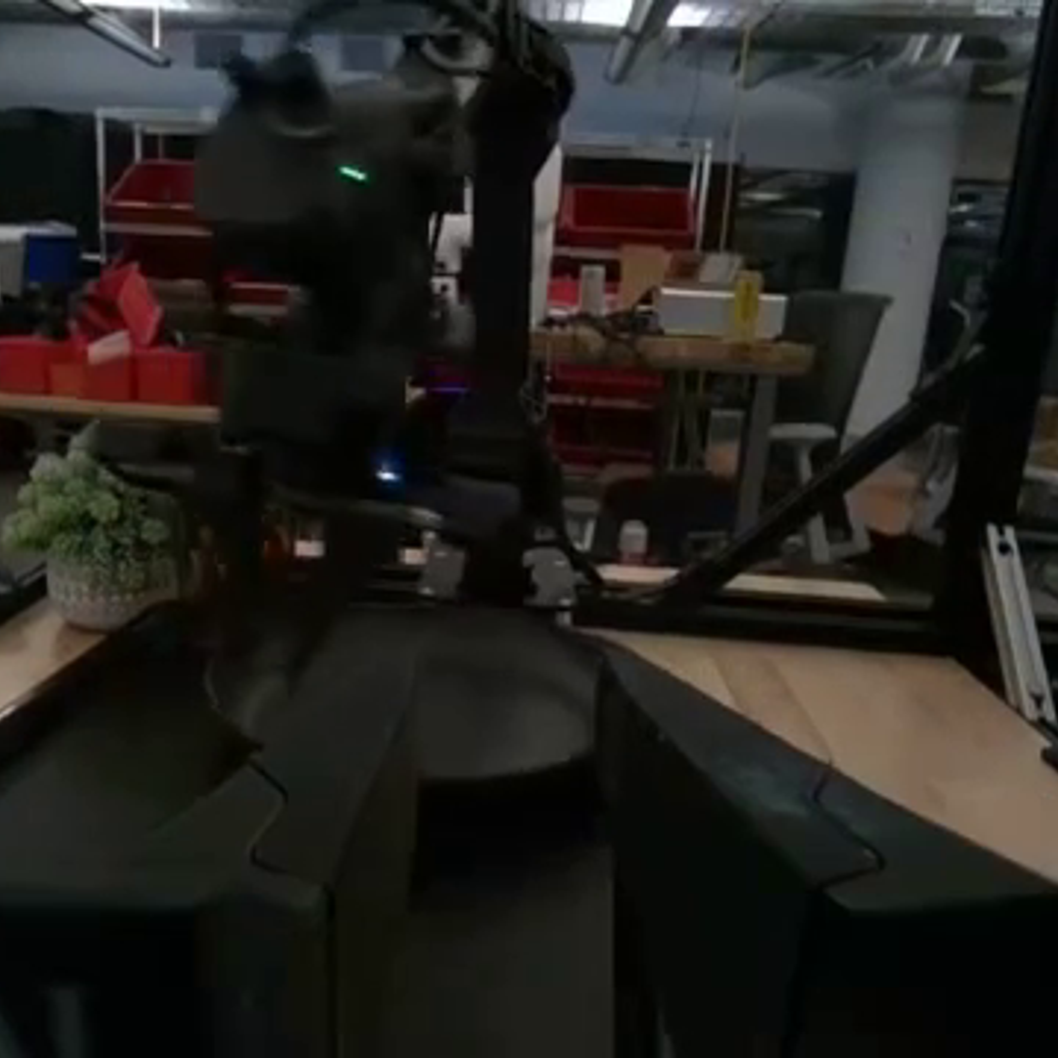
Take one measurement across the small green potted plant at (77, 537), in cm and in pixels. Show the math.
Physical size ≈ 12.5 cm
Edges: (18, 504), (172, 590)
Size in pixels = √((172 − 18)² + (590 − 504)²) = 176 px
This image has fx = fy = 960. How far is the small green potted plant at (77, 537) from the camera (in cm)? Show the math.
Distance = focal length × physical size ÷ size in pixels = 960 × 12.5 ÷ 176 = 68.2 cm
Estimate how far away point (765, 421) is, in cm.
235.5
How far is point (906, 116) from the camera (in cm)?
465.1
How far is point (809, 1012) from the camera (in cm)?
6.1
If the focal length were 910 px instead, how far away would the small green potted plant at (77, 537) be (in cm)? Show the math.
Distance = focal length × physical size ÷ size in pixels = 910 × 12.5 ÷ 176 = 64.6 cm
